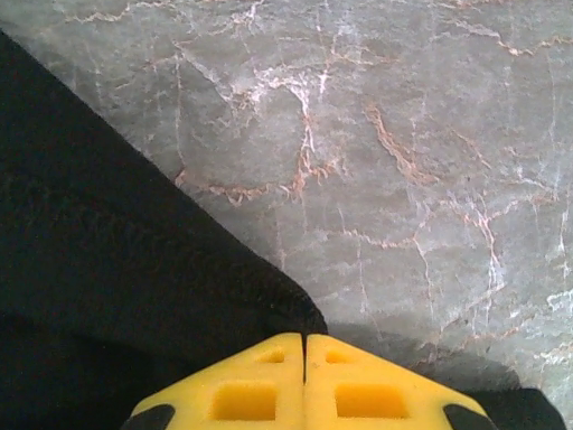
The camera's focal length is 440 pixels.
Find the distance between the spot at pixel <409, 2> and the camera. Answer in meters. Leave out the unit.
0.11
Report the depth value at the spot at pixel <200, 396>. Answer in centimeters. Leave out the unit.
7
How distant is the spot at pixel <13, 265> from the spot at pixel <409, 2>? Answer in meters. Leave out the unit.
0.11
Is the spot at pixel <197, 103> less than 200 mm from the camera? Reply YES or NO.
YES
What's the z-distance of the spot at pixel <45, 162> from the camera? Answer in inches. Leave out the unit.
3
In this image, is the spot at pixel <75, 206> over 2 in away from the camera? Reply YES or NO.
YES
